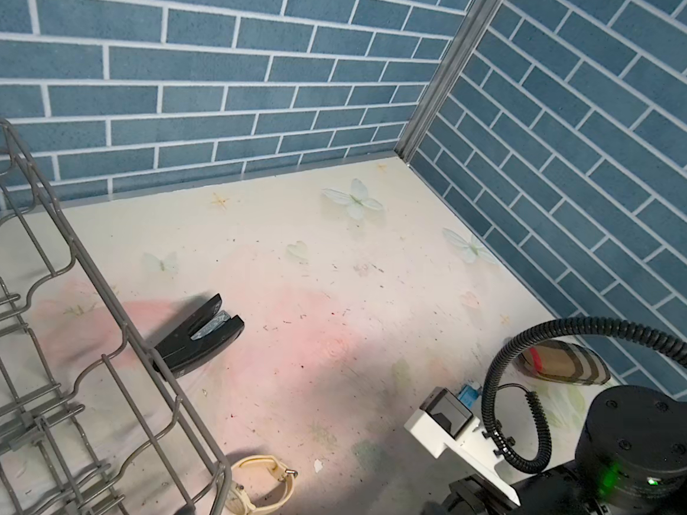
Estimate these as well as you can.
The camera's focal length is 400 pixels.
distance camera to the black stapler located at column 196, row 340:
40.7 cm
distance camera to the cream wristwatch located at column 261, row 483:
37.5 cm
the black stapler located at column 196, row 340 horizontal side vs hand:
left
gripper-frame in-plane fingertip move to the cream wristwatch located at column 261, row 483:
4.4 cm to the left and 23.9 cm down
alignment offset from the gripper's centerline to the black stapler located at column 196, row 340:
11.5 cm to the left and 14.5 cm down
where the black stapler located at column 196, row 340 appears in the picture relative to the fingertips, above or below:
above
